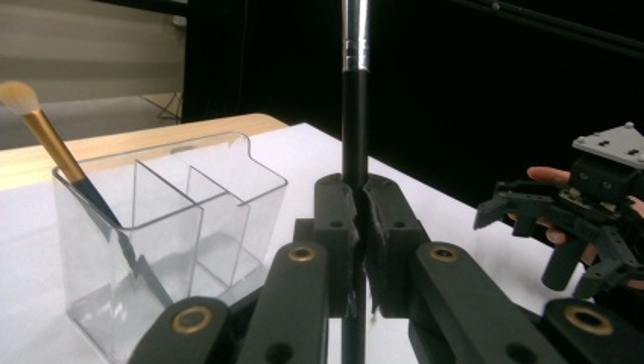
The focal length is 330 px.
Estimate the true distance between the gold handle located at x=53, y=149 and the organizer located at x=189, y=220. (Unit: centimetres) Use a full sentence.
The estimated distance from the organizer located at x=189, y=220 to the gold handle located at x=53, y=149 is 6.9 cm.

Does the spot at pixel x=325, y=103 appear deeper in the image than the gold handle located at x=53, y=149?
Yes.

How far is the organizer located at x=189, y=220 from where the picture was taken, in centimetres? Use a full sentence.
The camera sees the organizer located at x=189, y=220 at a depth of 16.8 cm.

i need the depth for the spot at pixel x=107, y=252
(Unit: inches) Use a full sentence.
In this image, the depth of the spot at pixel x=107, y=252 is roughly 5.8 in.

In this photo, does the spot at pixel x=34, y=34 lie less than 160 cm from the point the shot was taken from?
Yes.

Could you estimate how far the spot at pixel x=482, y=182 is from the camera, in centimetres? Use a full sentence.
From where the picture was taken, the spot at pixel x=482, y=182 is about 112.7 cm away.

